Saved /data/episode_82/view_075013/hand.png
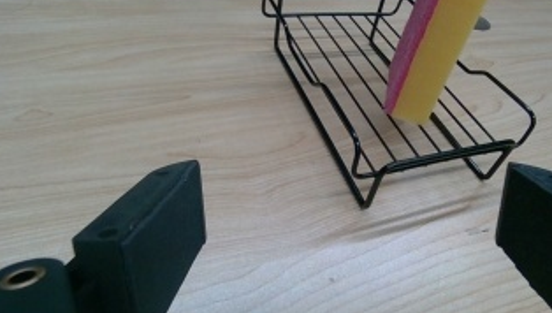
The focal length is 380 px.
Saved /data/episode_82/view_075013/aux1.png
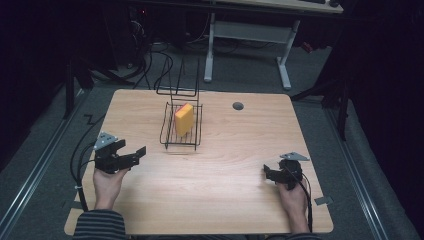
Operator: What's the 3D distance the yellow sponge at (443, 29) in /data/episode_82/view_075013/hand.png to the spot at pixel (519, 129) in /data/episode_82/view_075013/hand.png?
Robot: I get 18.1 cm.
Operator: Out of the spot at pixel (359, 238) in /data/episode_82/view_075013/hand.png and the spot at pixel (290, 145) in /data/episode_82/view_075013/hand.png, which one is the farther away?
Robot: The spot at pixel (290, 145) in /data/episode_82/view_075013/hand.png lies farther out.
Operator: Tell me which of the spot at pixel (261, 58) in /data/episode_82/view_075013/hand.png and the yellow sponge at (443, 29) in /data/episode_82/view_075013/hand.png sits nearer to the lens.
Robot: The yellow sponge at (443, 29) in /data/episode_82/view_075013/hand.png is closest.
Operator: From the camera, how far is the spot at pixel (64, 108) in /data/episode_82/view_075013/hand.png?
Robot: About 28.1 cm.
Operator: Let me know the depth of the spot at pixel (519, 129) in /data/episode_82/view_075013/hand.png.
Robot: Roughly 32.8 cm.
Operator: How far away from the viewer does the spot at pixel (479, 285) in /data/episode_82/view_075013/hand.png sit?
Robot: Maybe 21.8 cm.
